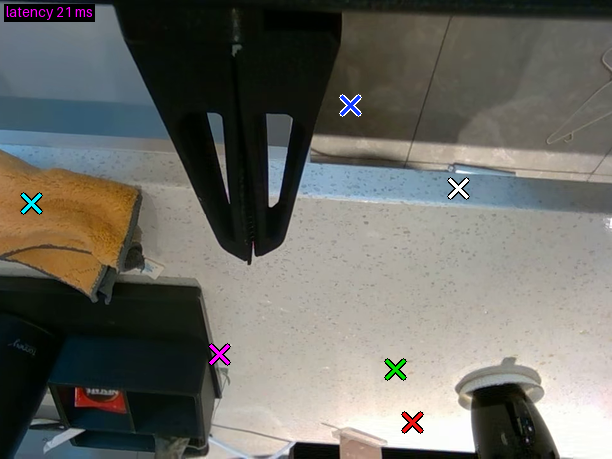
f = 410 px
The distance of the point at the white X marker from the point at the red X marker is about 0.430 m.
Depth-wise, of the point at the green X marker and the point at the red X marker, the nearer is the point at the green X marker.
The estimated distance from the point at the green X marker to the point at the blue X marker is 0.820 m.
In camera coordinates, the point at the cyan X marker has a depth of 0.282 m.
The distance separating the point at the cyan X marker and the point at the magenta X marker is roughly 0.255 m.
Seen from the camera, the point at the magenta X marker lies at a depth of 0.456 m.
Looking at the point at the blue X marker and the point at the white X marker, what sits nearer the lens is the point at the white X marker.
